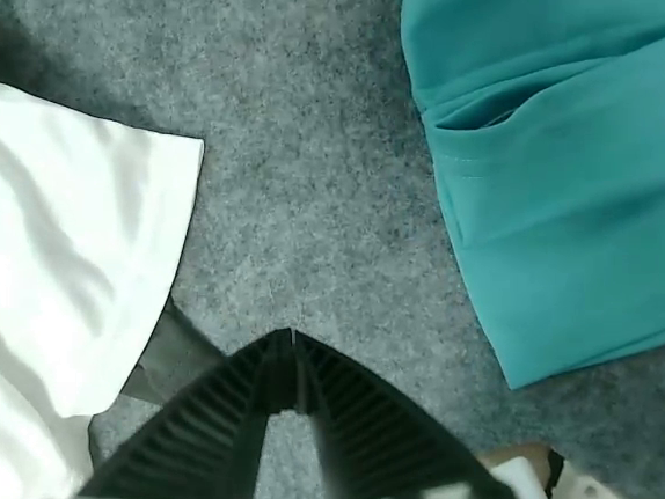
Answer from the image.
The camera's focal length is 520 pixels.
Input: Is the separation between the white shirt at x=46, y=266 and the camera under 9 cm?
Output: no
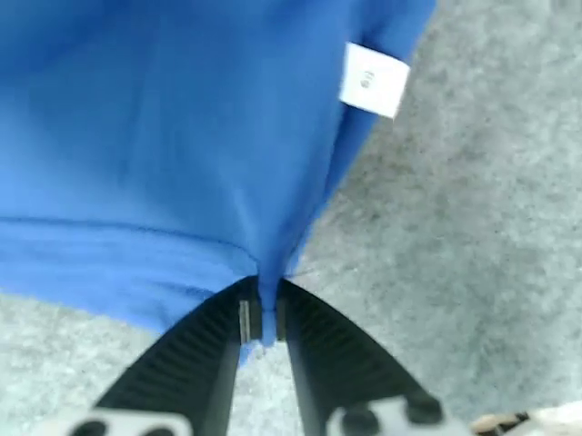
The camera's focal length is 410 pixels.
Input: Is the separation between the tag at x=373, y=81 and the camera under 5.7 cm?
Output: no
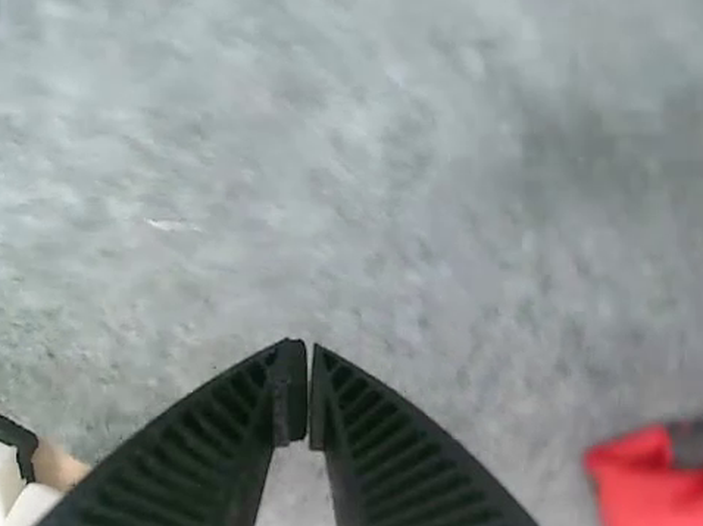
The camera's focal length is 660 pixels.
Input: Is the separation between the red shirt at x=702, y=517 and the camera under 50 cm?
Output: yes
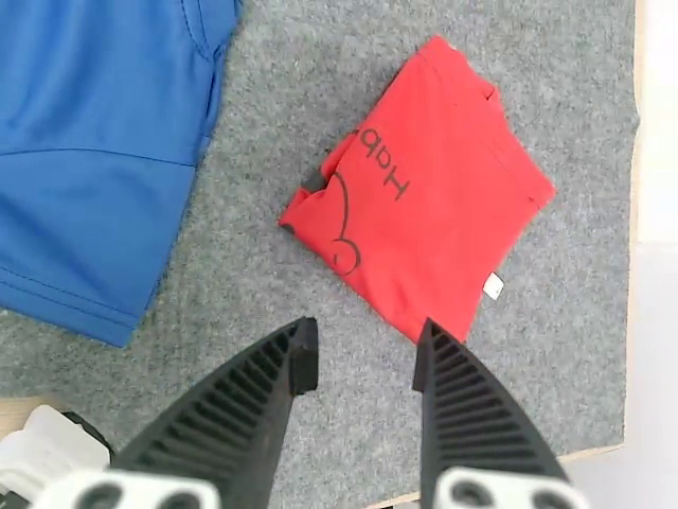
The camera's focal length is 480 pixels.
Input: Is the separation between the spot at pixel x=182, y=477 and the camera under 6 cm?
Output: no
